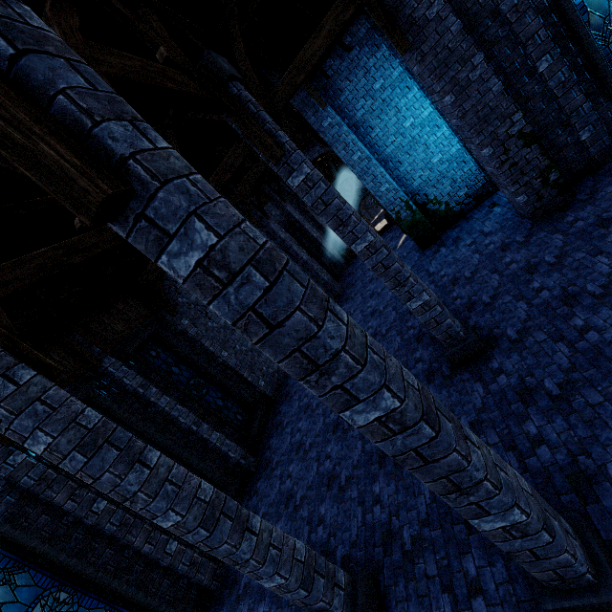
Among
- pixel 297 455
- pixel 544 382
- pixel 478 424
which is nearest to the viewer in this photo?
pixel 544 382

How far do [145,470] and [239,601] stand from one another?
5.56 metres

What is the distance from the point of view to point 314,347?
200cm

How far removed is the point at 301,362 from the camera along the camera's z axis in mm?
2078

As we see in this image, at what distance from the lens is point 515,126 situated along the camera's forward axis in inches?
280

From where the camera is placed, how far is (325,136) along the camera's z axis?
10617 millimetres

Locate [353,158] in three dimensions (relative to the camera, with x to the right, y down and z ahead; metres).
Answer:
(1.67, -5.22, 10.81)

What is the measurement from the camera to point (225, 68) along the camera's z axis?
4.62 m

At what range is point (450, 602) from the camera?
13.0ft

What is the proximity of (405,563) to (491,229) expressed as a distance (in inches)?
355

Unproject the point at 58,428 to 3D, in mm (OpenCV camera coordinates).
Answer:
(-2578, 1282, 3191)

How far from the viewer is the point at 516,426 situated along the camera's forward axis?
4852 mm

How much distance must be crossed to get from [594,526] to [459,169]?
413 inches

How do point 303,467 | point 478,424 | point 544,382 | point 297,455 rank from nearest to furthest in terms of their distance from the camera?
point 544,382, point 478,424, point 303,467, point 297,455

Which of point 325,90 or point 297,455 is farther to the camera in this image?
point 325,90

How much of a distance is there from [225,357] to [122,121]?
10922 mm

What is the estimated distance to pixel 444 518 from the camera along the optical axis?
4.72 meters

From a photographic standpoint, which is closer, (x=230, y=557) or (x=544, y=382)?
(x=230, y=557)

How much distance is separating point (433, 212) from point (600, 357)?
26.7 ft

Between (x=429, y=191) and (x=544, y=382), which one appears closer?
(x=544, y=382)

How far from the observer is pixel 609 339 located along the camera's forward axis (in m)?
4.71

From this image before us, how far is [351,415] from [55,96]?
99.4 inches

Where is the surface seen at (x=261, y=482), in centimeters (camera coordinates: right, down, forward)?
(-135, 536, 930)
